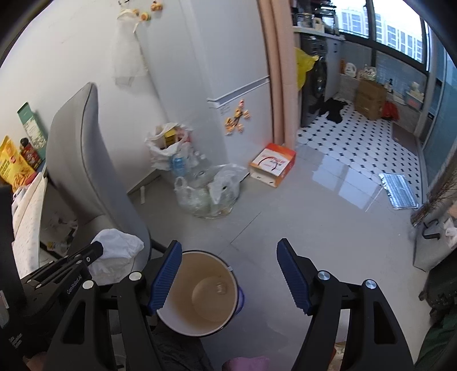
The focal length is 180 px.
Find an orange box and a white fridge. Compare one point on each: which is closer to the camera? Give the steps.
Orange box: pixel (275, 161), depth ≈ 106.1 cm
White fridge: pixel (205, 56), depth ≈ 51.5 cm
Compare the depths: 51.5 < 106.1
Closer to the camera: white fridge
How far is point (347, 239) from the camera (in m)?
0.78
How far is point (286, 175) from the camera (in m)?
1.11
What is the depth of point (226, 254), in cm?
86.2
